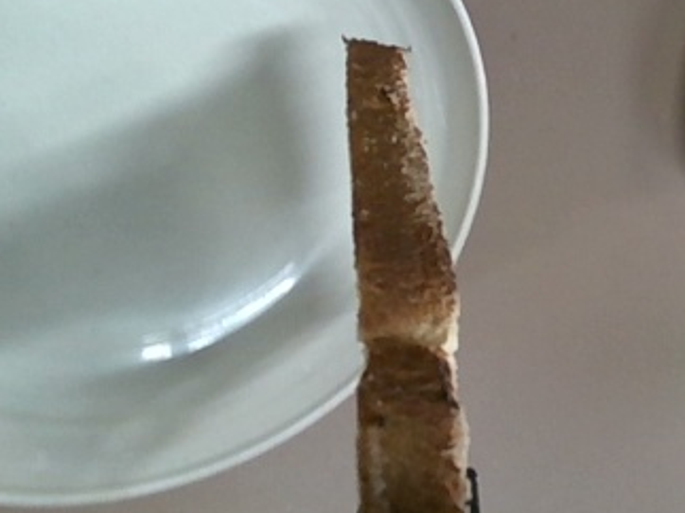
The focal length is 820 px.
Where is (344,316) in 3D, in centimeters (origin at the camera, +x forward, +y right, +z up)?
(29.2, 0.2, -2.1)

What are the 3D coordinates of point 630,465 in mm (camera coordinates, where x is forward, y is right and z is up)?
(484, 174, -127)

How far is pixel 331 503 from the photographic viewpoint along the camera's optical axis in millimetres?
369

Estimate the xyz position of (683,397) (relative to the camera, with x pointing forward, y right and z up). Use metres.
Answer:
(0.473, 0.204, -0.086)

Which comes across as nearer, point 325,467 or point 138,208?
point 138,208

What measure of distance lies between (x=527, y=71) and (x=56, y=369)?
0.183 m

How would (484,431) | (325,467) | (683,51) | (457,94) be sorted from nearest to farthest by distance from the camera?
(457,94) → (683,51) → (325,467) → (484,431)

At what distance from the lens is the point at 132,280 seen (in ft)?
0.820

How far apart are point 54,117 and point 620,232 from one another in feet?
0.813

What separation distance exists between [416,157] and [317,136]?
0.106m

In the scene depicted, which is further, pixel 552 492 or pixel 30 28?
pixel 552 492

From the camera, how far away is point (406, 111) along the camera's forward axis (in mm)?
165

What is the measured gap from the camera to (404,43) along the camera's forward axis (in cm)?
24.8

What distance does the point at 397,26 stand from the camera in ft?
0.802

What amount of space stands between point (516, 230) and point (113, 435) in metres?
0.167

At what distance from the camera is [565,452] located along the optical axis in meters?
0.440

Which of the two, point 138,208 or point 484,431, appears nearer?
point 138,208

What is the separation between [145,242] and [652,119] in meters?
0.216

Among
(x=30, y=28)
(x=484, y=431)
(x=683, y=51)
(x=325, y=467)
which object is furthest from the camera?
(x=484, y=431)

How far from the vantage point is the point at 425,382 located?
0.419 ft

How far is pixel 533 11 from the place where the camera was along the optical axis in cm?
28.0

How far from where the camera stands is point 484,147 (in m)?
0.267
